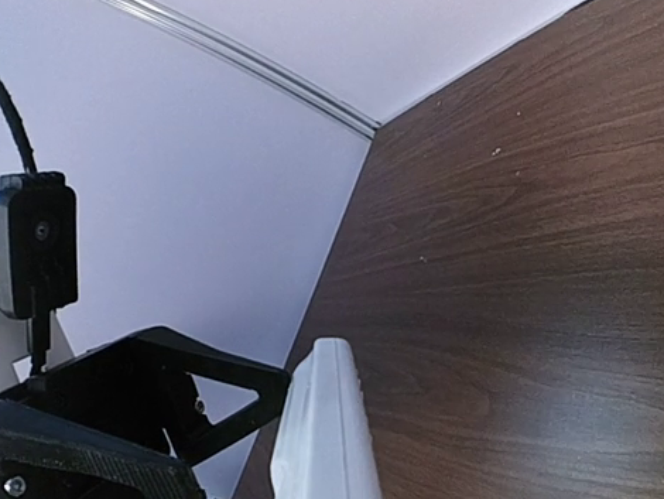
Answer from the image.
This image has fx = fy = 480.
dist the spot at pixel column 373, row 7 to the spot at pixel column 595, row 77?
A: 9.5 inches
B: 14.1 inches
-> B: 14.1 inches
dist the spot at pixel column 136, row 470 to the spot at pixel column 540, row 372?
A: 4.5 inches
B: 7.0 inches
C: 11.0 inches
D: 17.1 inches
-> C: 11.0 inches
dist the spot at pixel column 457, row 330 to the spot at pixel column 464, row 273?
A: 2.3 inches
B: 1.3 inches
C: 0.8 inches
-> A: 2.3 inches
